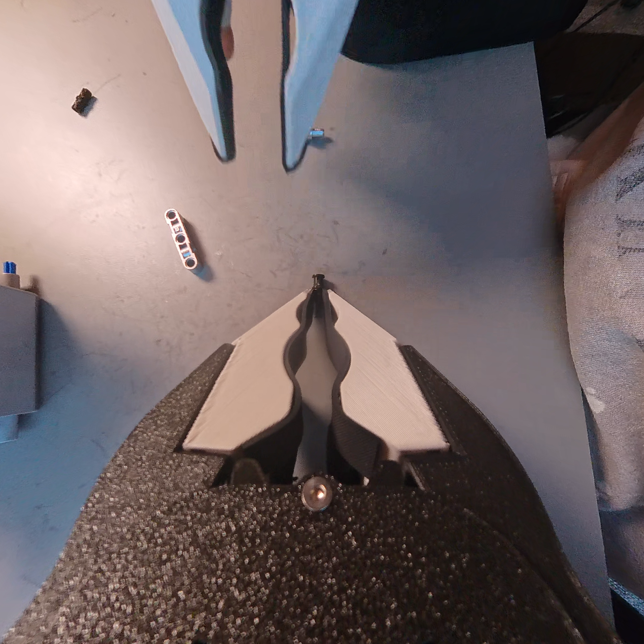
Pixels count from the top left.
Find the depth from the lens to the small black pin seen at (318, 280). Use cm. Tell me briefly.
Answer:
15.3 cm.
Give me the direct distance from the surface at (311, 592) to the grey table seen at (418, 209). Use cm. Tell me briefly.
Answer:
Approximately 17.5 cm.
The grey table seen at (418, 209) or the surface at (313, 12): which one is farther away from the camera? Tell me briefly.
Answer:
Probably the grey table seen at (418, 209).
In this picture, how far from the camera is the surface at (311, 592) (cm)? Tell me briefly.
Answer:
About 4.1 cm from the camera.
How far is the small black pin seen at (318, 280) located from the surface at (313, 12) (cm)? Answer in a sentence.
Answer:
The distance is about 10.0 cm.
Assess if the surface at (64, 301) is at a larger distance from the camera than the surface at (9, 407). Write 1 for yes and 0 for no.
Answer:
1
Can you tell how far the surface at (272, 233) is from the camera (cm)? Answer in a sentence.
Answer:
It's 16.2 cm away.
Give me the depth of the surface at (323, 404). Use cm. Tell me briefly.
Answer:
Roughly 14.5 cm.
